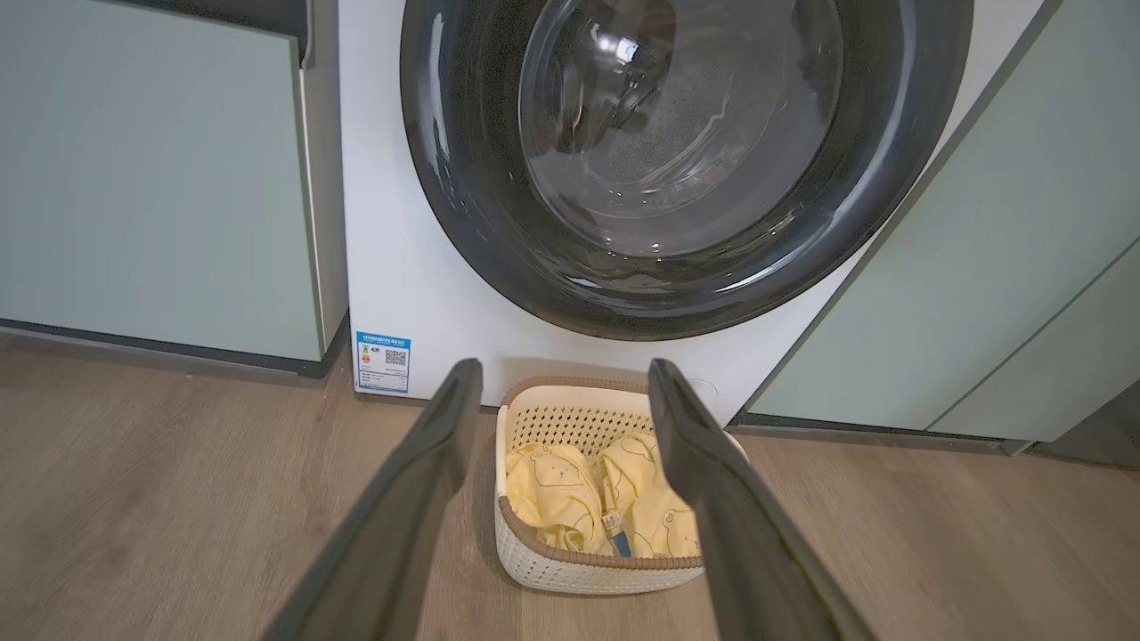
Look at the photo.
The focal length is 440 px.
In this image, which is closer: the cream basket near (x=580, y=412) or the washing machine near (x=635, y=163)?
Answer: washing machine
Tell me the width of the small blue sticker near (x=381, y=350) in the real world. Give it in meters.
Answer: 0.070
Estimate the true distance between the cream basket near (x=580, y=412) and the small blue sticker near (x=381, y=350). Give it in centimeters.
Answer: 27.8
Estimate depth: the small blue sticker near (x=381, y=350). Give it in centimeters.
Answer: 57.2
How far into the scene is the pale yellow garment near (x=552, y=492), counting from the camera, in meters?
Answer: 0.517
